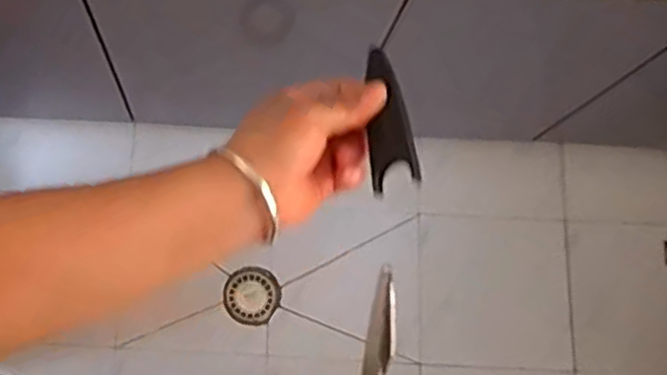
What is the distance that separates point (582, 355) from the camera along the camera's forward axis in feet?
4.96

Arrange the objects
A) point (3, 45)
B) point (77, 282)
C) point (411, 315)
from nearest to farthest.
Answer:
1. point (77, 282)
2. point (3, 45)
3. point (411, 315)

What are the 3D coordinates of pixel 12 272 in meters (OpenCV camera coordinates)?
(-0.175, 0.047, 0.367)

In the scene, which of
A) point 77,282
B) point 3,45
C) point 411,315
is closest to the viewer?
point 77,282

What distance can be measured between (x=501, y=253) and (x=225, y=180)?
47.78 inches

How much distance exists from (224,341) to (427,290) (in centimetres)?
45.6

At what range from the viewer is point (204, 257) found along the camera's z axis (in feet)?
1.41

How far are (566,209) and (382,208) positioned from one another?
37.6 centimetres

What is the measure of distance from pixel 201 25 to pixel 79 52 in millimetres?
270

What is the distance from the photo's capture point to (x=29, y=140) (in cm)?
138.8

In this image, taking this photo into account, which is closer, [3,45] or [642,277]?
[3,45]

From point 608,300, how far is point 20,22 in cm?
131.4

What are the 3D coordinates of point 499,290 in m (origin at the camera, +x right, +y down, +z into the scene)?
(0.341, 0.215, 1.556)

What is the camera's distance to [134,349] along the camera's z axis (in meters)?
1.35

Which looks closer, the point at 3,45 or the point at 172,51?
the point at 3,45

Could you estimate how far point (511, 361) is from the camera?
1542 millimetres

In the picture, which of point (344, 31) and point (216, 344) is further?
point (344, 31)

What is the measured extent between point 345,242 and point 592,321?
0.52 m

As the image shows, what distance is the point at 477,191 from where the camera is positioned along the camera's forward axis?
1.55 metres

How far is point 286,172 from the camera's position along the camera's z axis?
1.401 feet

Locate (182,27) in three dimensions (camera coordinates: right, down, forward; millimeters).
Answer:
(-327, -348, 1498)

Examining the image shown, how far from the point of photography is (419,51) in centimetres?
149.4

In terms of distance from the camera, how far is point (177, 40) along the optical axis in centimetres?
151.4
